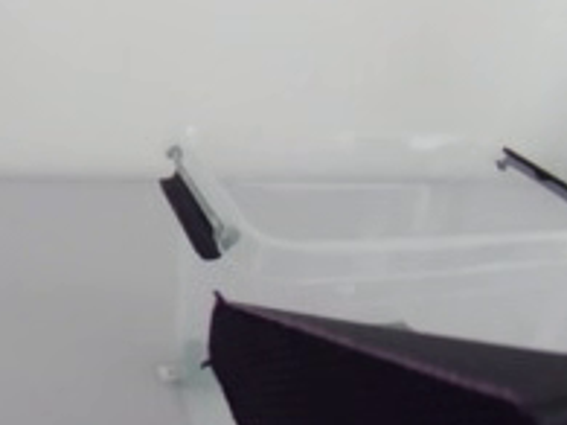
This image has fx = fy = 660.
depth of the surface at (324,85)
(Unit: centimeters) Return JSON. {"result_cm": 87.4}
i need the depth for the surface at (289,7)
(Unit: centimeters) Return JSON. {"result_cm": 80.8}
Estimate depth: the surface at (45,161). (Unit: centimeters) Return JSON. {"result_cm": 75.4}
